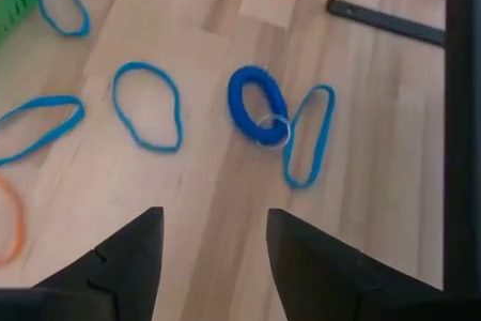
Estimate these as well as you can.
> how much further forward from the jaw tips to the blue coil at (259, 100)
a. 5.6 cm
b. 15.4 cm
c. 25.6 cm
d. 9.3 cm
b.
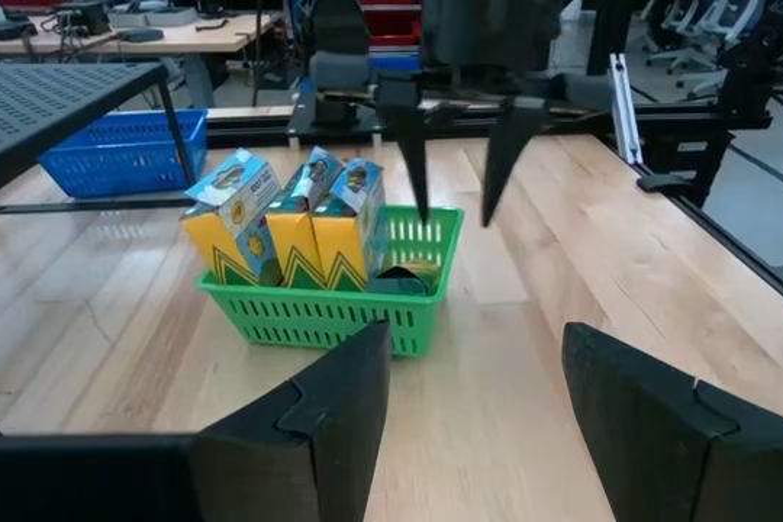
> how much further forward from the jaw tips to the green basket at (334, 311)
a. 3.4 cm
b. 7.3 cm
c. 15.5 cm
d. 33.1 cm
c.
